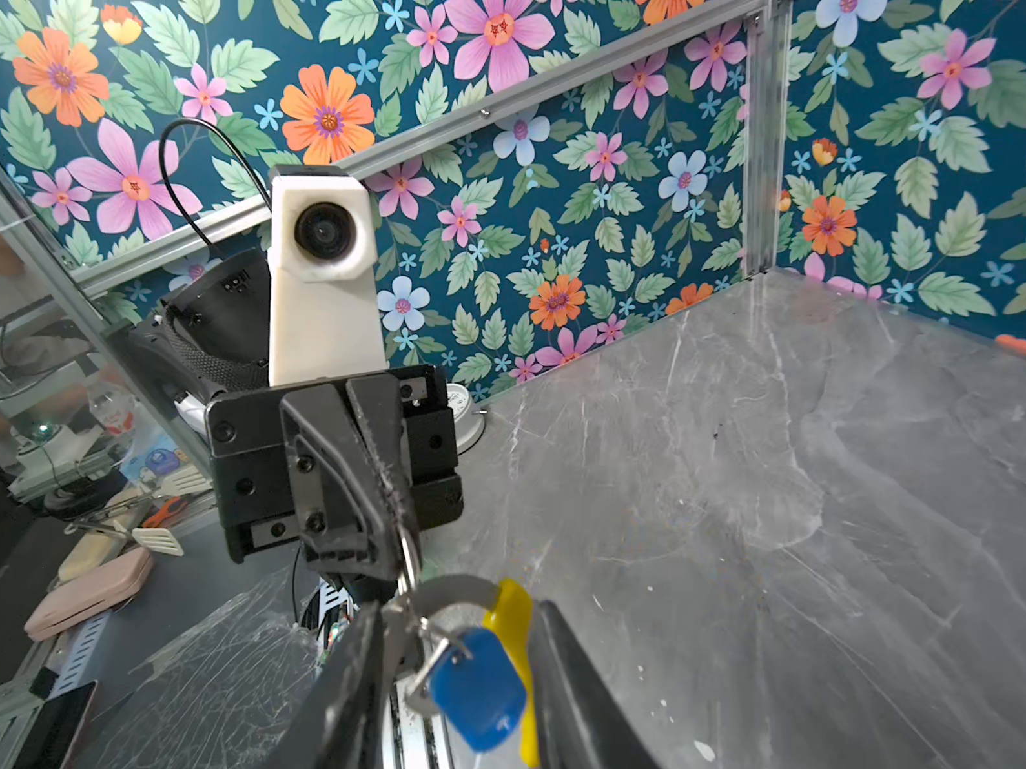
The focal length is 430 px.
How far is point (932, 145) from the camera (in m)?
0.514
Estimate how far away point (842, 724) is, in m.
0.308
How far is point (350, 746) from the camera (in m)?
0.064
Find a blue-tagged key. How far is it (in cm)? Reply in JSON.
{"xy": [478, 689], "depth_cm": 10.3}
